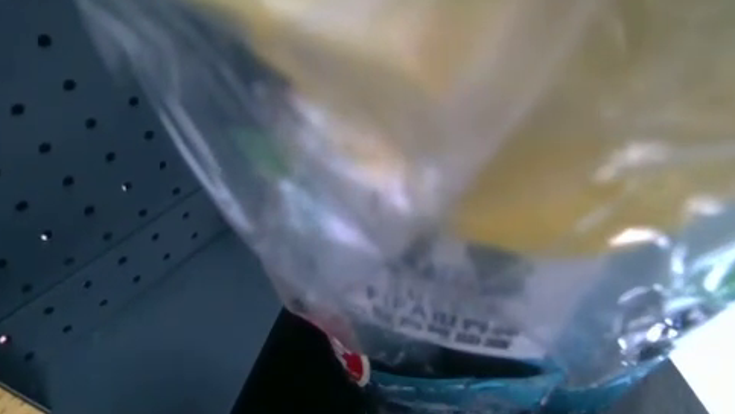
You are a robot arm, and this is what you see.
* **closest between the spot at 47,8 and the spot at 169,198:** the spot at 47,8
* **depth of the spot at 70,391:** 12.7 inches
* **the spot at 85,248 camera depth:** 12.2 inches
* **farther target (the spot at 44,26, the spot at 157,326):** the spot at 157,326
* **the spot at 49,367 depth from viewpoint:** 13.0 inches
